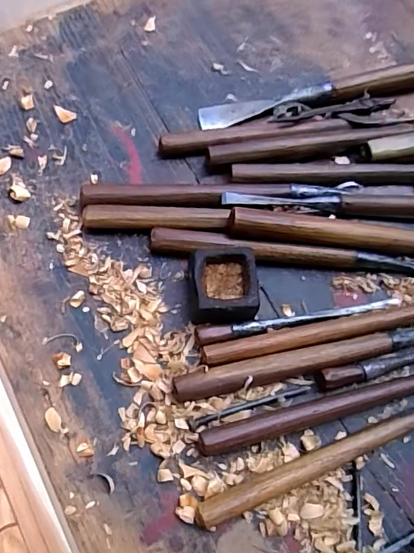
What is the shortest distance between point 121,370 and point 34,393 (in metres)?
0.062

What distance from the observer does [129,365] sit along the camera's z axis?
1.038 feet

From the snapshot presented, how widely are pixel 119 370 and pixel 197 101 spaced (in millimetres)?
238

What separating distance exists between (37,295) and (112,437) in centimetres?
11.8

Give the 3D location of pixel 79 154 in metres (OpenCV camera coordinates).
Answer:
(-0.103, -0.095, 0.390)

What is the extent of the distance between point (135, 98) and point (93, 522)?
336 mm

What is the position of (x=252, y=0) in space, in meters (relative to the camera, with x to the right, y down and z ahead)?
(0.038, -0.240, 0.469)

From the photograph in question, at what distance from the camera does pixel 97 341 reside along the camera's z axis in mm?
324

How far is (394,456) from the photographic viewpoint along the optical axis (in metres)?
0.309

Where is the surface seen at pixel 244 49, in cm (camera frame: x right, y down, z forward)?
(3.0, -19.0, 44.6)

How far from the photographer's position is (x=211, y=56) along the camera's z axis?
17.36 inches

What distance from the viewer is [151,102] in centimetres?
41.8

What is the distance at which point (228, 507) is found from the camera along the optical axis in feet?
0.883

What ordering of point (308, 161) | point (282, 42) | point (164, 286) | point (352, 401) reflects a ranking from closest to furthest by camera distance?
point (352, 401) → point (164, 286) → point (308, 161) → point (282, 42)

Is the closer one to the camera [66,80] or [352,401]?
[352,401]

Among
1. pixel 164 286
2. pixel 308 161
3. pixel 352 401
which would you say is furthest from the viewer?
pixel 308 161

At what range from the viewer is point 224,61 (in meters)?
0.441

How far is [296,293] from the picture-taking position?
0.359m

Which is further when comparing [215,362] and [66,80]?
[66,80]

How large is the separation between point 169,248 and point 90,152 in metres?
0.111

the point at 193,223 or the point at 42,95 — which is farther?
the point at 42,95

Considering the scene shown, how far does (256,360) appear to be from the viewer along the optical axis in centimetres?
31.3

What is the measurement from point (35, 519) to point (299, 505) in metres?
0.164
